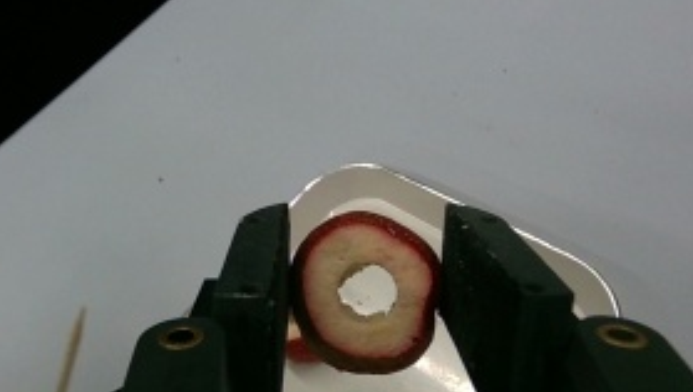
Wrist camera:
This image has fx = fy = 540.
Give me the range from the camera to pixel <498, 60>. Answer in a sentence. -> That's 0.297 meters.
What depth would a depth sensor at the camera report for pixel <507, 375>? Tell me briefly. -> Maybe 0.073 meters.
How far is pixel <639, 98> from me, looking through this camera? Answer in a sentence. -> That's 0.248 meters.
Guess how far pixel <117, 90> is from the lens. Tell me briefly. -> Estimated at 0.445 meters.
Estimate how far from the lens pixel <517, 289> is. Tell me briefly. -> Somewhere near 0.072 meters.
How far is pixel <55, 229> from where the picture was taken? Tell me briefly. -> Roughly 0.354 meters from the viewpoint.
Please report the distance between the lens and pixel <594, 95>. Answer in a sentence. -> The depth is 0.258 meters.
